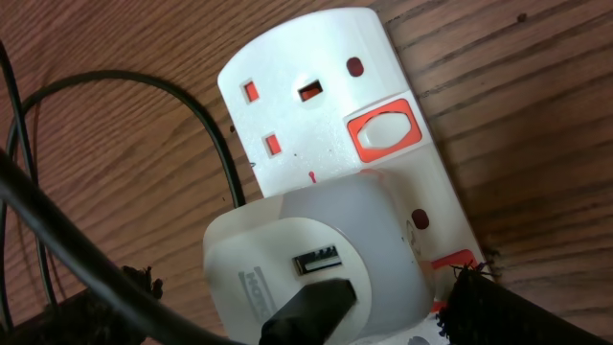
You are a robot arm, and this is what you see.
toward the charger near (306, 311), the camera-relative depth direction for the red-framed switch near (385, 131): closer
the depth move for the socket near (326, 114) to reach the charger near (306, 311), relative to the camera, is closer
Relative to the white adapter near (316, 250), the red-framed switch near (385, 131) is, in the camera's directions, 24 mm to the right, 33 mm up and 24 mm forward.
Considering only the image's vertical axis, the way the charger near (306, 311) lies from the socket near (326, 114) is down.
